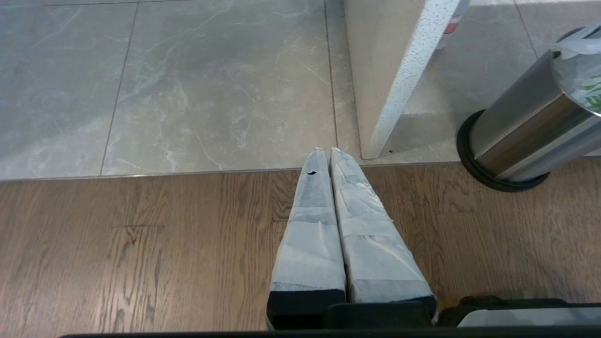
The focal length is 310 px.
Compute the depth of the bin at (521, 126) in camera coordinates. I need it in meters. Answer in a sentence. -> The estimated depth of the bin at (521, 126) from the camera is 0.613 m.
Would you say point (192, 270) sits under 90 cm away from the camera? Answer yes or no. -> Yes.
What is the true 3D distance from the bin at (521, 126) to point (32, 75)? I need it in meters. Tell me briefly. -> Straight-line distance, the bin at (521, 126) to point (32, 75): 1.340 m.
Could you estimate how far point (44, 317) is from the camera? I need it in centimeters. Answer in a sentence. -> The z-distance from the camera to point (44, 317) is 69.1 cm.
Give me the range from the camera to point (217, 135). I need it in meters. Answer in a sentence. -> The estimated depth of point (217, 135) from the camera is 0.846 m.
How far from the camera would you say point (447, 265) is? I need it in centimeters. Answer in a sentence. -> Looking through the camera, point (447, 265) is about 71.3 cm away.
